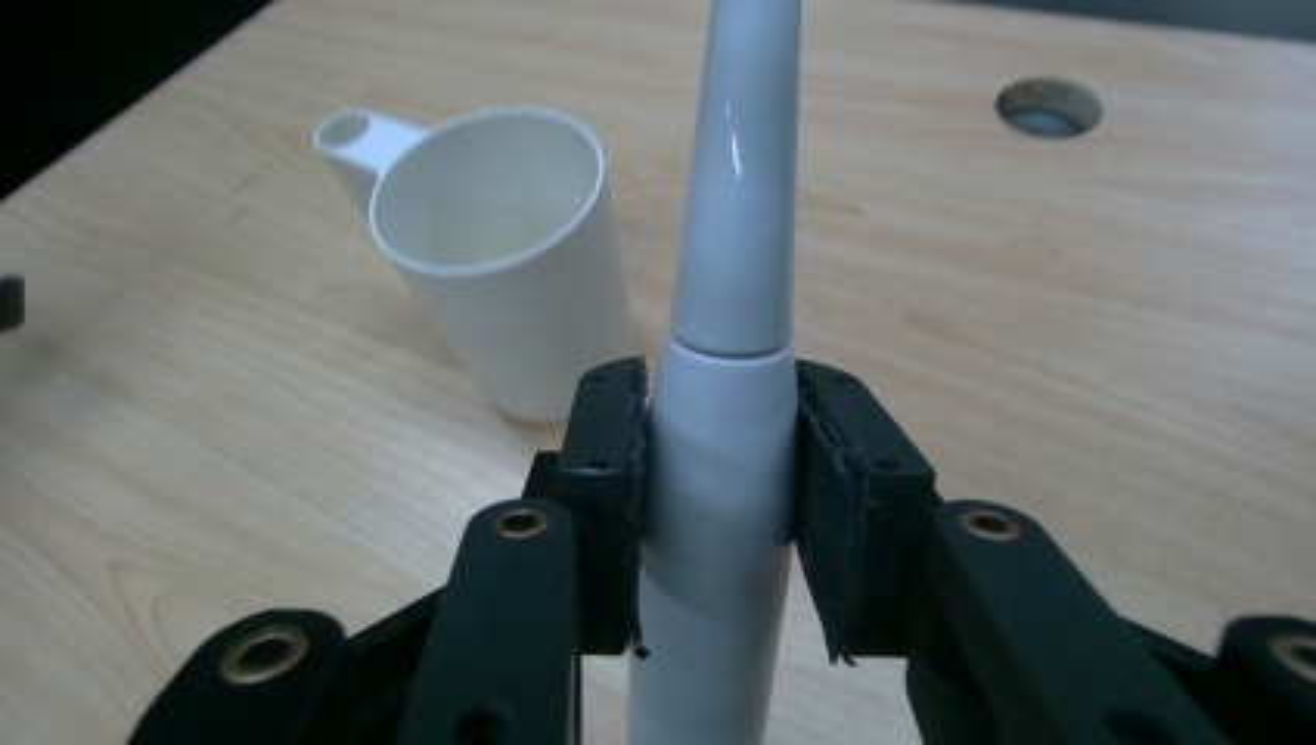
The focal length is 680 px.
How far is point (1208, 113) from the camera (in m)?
0.322
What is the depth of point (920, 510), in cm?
7.3
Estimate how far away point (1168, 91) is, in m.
0.334
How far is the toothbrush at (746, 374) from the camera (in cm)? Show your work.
Physical span ~ 1.7 cm
Edges: (663, 368), (793, 378)
Span in pixels = sqrt((793 - 663)**2 + (378 - 368)**2) = 130 px
Distance from the camera = focal length * physical span / span in pixels = 680 * 1.7 / 130 = 8.9 cm
